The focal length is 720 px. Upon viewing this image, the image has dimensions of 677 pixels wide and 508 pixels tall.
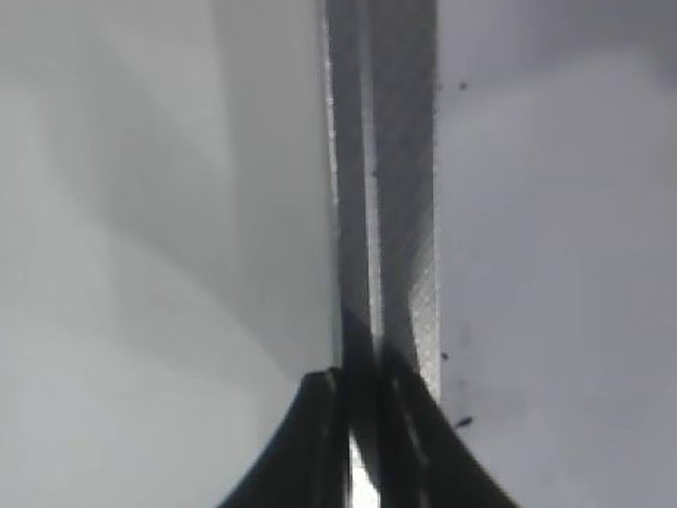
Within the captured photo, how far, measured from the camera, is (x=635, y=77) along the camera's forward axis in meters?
0.116

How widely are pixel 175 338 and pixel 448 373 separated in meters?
0.050

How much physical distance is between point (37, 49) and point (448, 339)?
0.279 ft

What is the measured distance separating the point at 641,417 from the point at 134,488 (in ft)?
0.317

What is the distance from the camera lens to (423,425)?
0.319 ft

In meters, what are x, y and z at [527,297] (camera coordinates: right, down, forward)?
(0.034, 0.008, 0.130)

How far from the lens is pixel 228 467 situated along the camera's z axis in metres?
0.137

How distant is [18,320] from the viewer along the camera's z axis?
13.0cm

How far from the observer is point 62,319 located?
0.129 m

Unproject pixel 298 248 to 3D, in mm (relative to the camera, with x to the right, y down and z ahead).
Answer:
(-7, -1, 127)

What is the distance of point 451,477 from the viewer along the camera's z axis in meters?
0.085

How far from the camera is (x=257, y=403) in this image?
132 mm

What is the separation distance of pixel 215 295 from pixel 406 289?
0.109 feet

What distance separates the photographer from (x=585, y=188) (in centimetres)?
12.3

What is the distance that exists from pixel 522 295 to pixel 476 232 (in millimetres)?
15

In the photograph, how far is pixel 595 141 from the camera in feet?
0.395

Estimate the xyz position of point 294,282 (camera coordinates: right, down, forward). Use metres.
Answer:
(-0.008, 0.005, 0.129)
